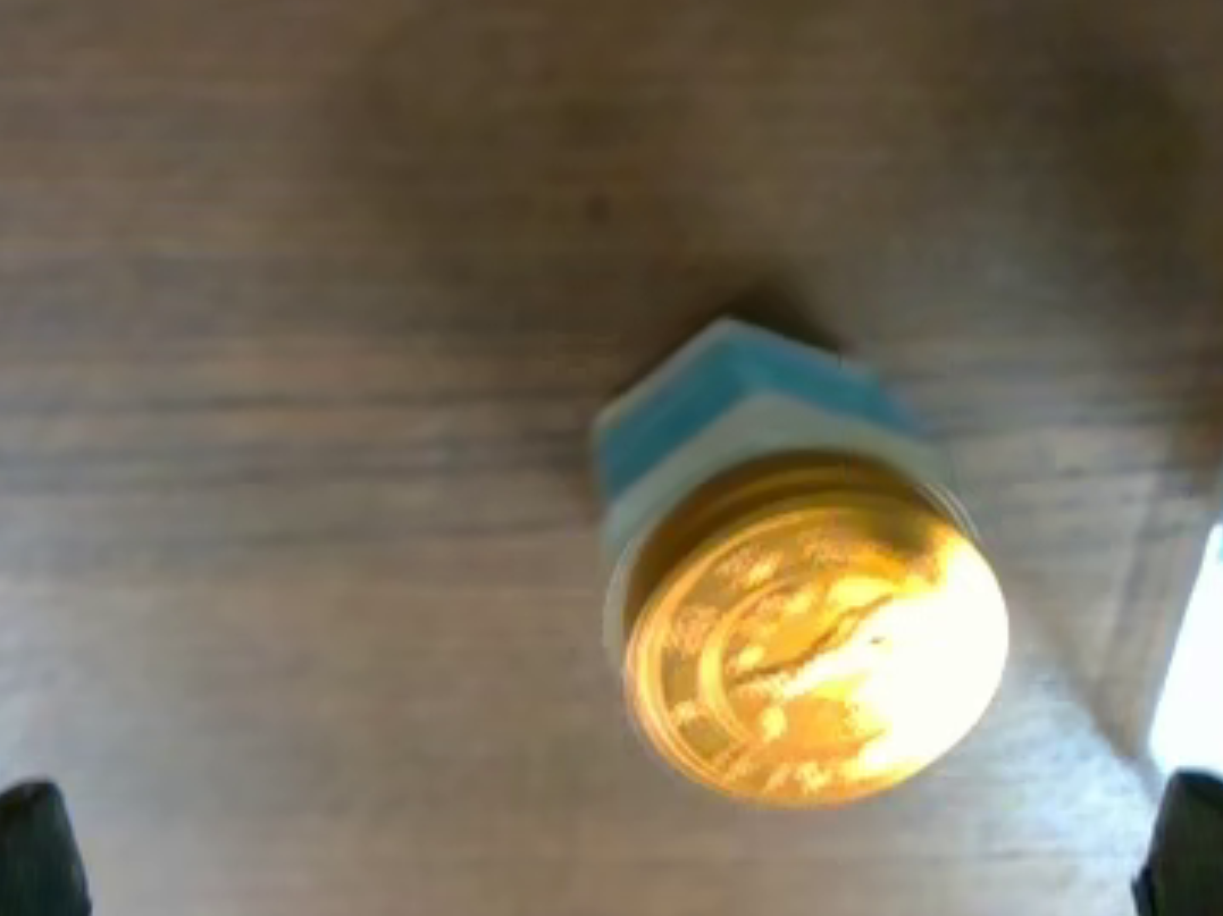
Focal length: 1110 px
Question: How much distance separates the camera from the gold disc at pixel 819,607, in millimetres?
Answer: Maybe 110 millimetres.

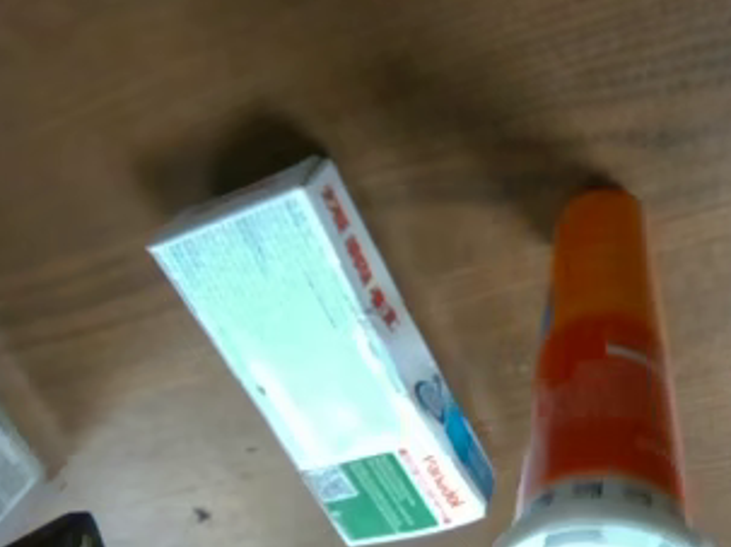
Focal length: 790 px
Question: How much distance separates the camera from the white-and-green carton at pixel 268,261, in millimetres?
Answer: Maybe 214 millimetres.

